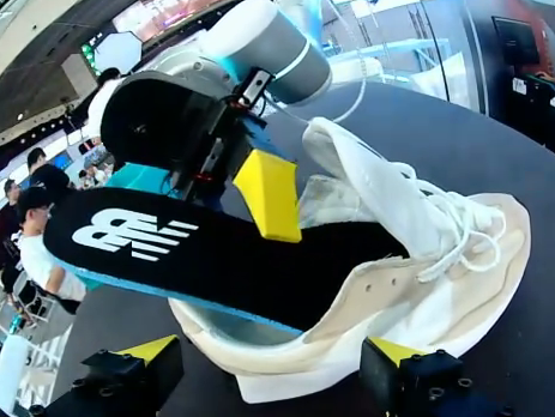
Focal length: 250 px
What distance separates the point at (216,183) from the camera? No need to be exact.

~7 in

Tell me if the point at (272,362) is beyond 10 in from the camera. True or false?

False

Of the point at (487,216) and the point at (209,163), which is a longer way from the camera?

The point at (209,163)

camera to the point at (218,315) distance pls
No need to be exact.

~5 in

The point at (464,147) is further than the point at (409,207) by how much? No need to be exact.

~8 in

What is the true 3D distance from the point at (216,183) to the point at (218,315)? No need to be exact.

~4 in

